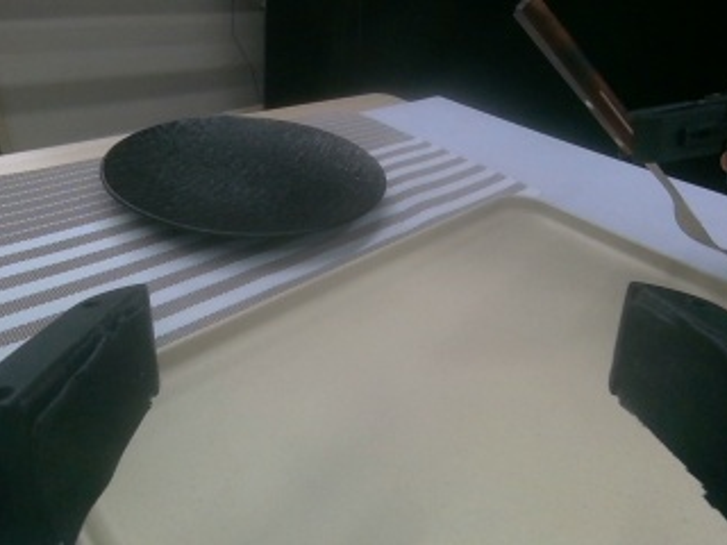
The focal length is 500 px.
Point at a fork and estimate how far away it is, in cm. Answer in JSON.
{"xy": [600, 103], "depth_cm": 24.1}
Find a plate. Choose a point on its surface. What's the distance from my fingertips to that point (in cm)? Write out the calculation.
Where the fingertips would meet: pixel (373, 305), depth ~ 11.4 cm
Plate: pixel (241, 173), depth ~ 39.5 cm
Forward = object depth - fingertip depth = 39.5 - 11.4 = 28.1 cm
Right of the fingertips ~ -8.2 cm
Down from the fingertips ~ -8.7 cm
Straight-line distance = sqrt(forward**2 + right**2 + down**2) = sqrt(28.1**2 + (-8.2)**2 + (-8.7)**2) = 30.5 cm
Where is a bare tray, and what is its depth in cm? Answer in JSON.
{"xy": [396, 384], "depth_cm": 23.8}
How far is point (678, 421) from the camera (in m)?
0.076
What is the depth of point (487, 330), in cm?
27.7
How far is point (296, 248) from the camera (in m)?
0.328
